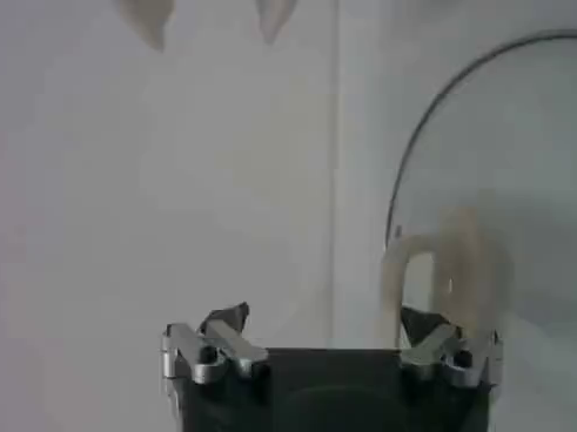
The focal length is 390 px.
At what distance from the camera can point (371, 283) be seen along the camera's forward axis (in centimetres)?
41.3

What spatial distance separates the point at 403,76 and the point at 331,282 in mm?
325

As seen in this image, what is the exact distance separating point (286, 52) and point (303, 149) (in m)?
0.13

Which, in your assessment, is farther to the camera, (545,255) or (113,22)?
(113,22)

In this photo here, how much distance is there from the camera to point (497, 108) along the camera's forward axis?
0.21 m

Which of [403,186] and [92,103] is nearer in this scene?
[403,186]

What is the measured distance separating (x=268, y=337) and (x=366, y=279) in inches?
8.04

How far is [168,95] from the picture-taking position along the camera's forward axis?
0.49 m

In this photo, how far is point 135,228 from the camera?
508 mm

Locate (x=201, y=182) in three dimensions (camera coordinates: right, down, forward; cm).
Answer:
(-11.2, -4.4, 51.1)

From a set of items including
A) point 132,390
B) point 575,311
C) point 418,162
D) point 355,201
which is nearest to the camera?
point 575,311

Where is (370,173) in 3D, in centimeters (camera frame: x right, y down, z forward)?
(8.7, -4.5, 40.3)

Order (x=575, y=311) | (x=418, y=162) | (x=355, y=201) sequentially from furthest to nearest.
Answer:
(x=355, y=201), (x=418, y=162), (x=575, y=311)

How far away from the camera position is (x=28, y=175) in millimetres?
478

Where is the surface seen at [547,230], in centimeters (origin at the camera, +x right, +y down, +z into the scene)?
(12.5, 0.7, 18.1)

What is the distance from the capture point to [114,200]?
49.8 cm

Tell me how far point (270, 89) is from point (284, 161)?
0.09 m

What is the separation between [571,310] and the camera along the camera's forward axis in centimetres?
17.0

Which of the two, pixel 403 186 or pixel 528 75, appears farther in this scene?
pixel 403 186

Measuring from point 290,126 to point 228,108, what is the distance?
0.08 metres

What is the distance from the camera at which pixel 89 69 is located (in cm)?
46.8

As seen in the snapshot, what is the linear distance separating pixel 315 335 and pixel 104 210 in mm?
337

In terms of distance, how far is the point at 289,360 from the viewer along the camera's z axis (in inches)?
5.28
